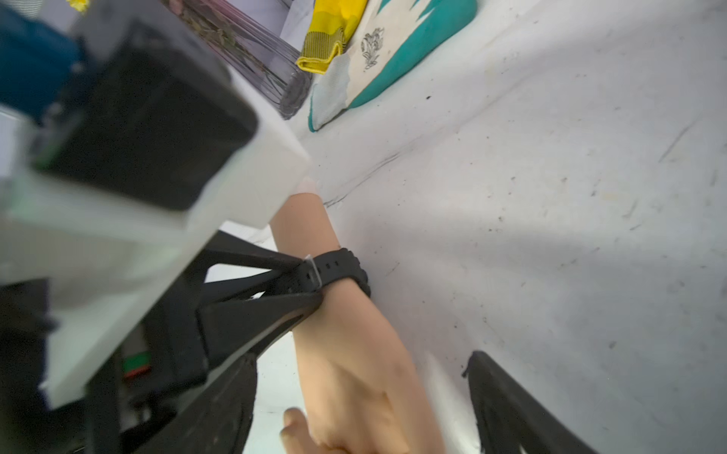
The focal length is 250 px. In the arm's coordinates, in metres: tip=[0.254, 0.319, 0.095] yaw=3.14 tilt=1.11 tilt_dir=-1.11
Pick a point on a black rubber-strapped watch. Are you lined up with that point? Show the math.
Black rubber-strapped watch: pixel (337, 263)
Going straight down, the gripper lands at: (452, 365)
Error right in the picture ~ -0.047 m
Error up in the picture ~ 0.055 m
Picture right, in the arm's axes = (cos(yaw), sin(yaw)) = (cos(3.14), sin(3.14)) = (-1.000, 0.002)
Picture up, in the arm's axes = (-sin(yaw), cos(yaw)) = (-0.002, -1.000)
Move = error right * picture right + error up * picture up = -0.047 * (-1.000, 0.002) + 0.055 * (-0.002, -1.000) = (0.047, -0.055) m
New position = tip + move = (0.254, 0.319) + (0.047, -0.055) = (0.301, 0.264) m
Length of the move = sqrt(0.047**2 + (-0.055)**2) = 0.072 m
Lined up (within 0.02 m)? 0.072 >= 0.02, so no
